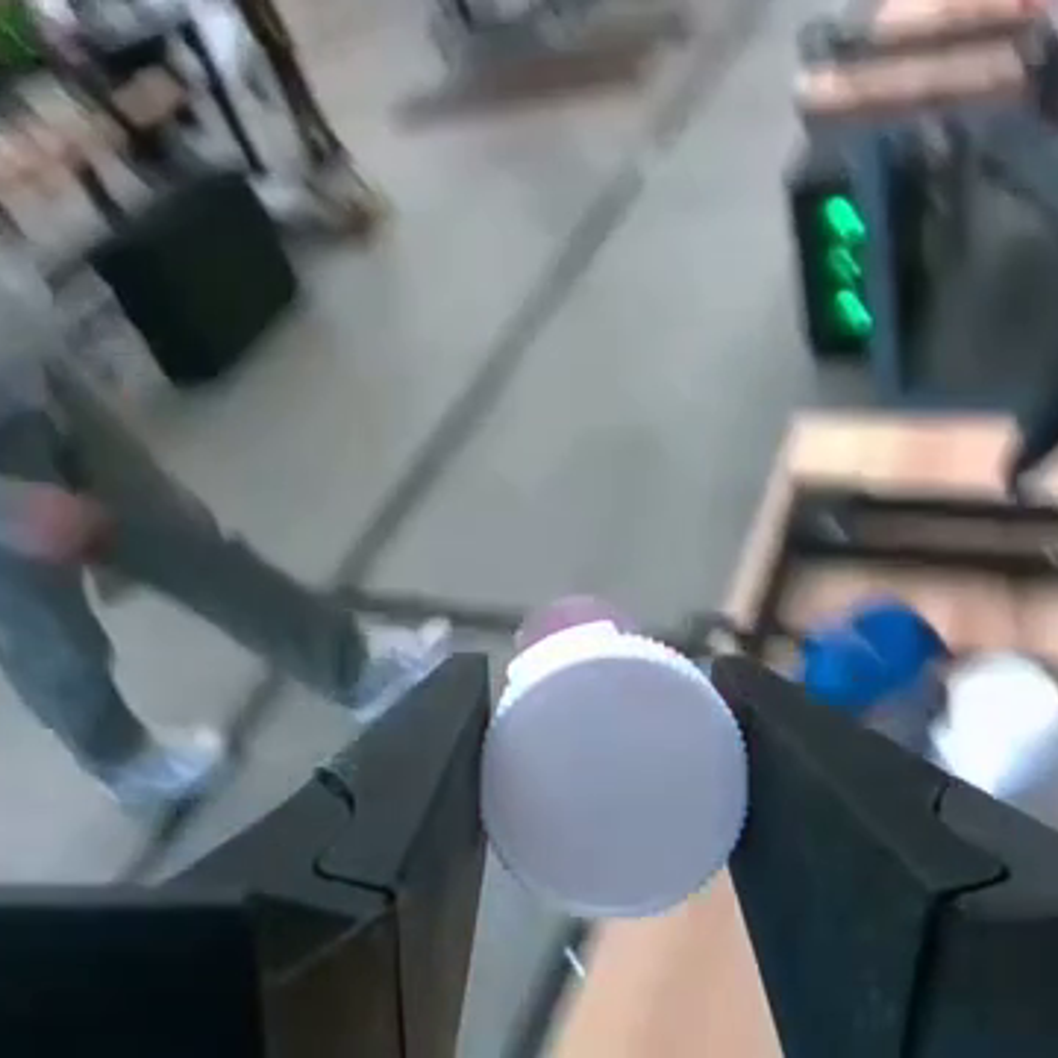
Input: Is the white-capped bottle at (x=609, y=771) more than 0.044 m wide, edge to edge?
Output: No
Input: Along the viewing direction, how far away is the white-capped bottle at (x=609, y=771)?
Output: The camera is 0.089 m from the white-capped bottle at (x=609, y=771).
